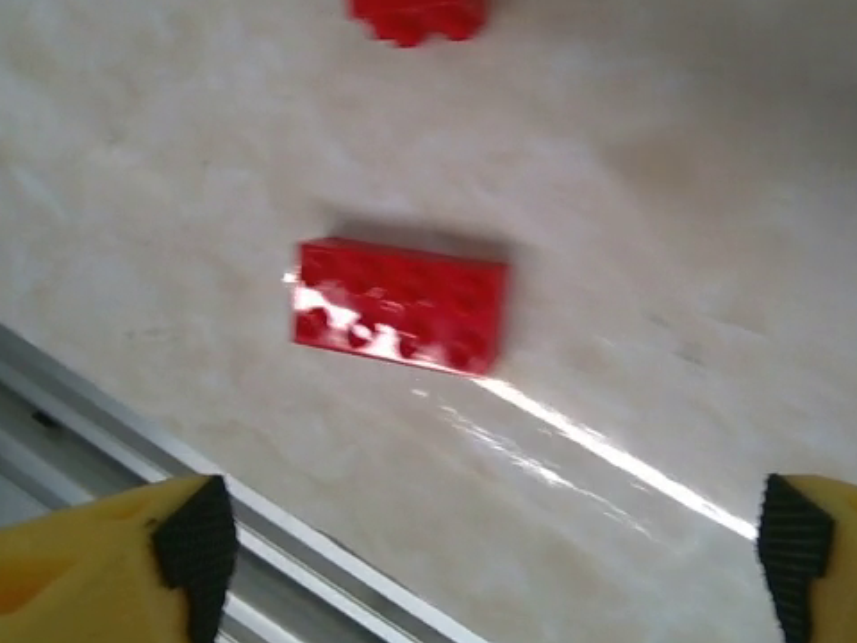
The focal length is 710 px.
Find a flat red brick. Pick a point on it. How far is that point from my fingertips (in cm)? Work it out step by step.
Where the fingertips would meet: at (499, 510), depth ~ 9.3 cm
Flat red brick: at (402, 304), depth ~ 20.5 cm
Forward = object depth - fingertip depth = 20.5 - 9.3 = 11.2 cm
Right of the fingertips ~ -2.8 cm
Down from the fingertips ~ -1.8 cm
Distance = sqrt(forward**2 + right**2 + down**2) = sqrt(11.2**2 + (-2.8)**2 + (-1.8)**2) = 11.7 cm
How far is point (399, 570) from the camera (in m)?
0.240
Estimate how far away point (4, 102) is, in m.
0.253
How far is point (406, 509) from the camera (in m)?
0.236
